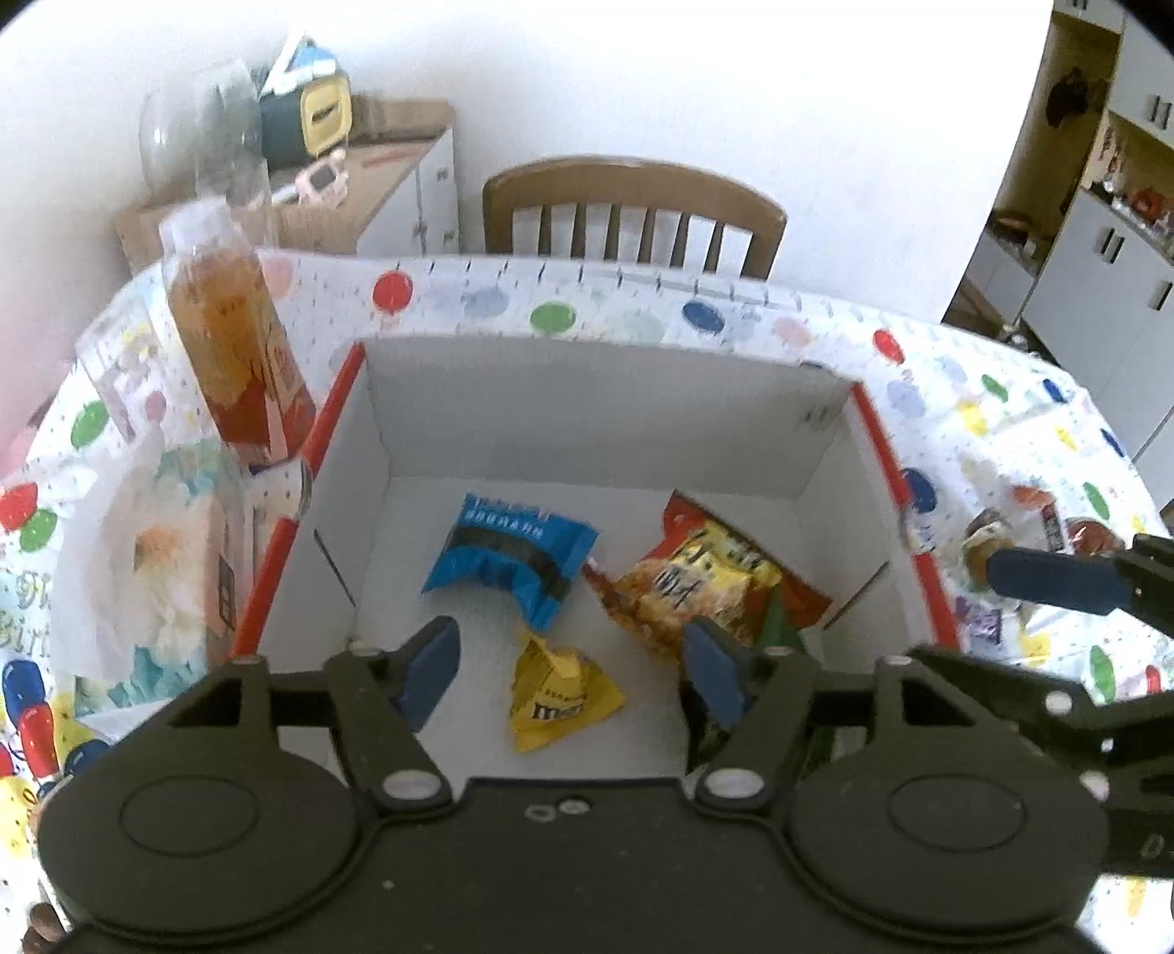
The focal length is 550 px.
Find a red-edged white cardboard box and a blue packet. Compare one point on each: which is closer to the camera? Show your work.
Red-edged white cardboard box: pixel (588, 432), depth ≈ 30.8 cm
Blue packet: pixel (527, 551), depth ≈ 26.6 cm
Compare the depths: 26.6 < 30.8
Closer: blue packet
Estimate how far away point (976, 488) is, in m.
0.375
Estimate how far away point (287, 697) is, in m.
0.088
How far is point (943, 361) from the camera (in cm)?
48.5
